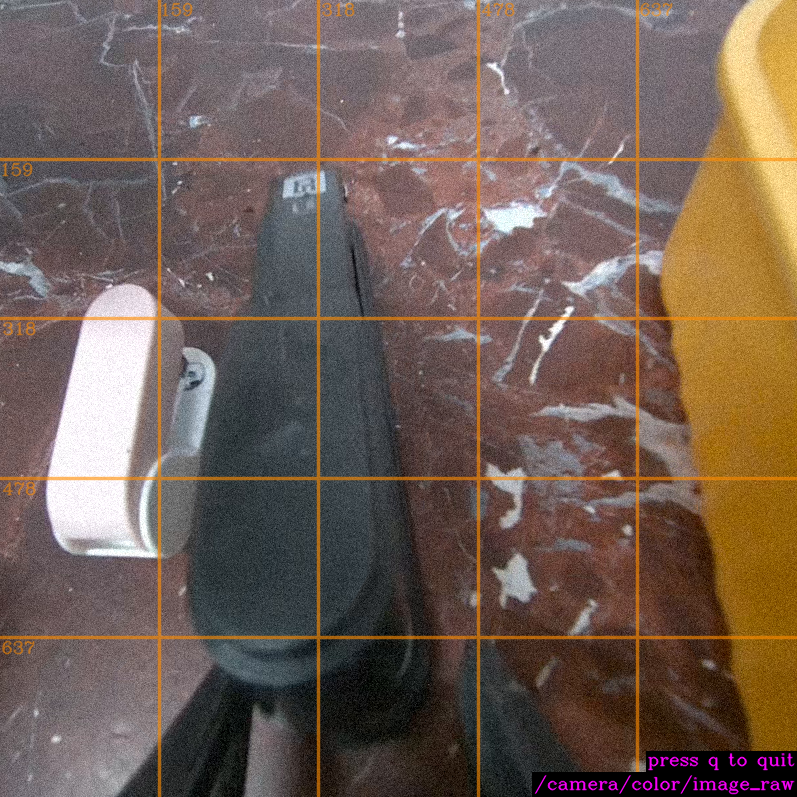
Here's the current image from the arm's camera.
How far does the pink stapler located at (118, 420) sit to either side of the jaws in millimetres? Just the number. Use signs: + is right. -56
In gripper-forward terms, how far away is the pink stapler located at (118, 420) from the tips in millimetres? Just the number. 36
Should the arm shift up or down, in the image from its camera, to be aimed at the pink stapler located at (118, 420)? up
